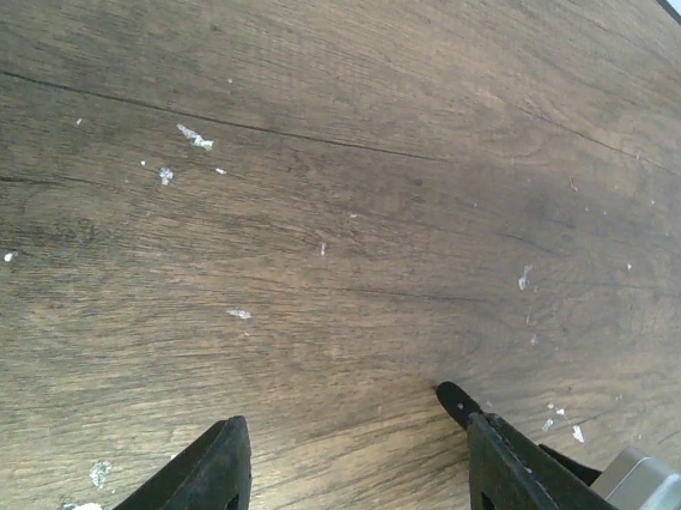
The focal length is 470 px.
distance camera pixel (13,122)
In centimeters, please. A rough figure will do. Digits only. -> 15
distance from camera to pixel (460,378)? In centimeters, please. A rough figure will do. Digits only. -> 27
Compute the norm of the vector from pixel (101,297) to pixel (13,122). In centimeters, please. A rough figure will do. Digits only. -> 6
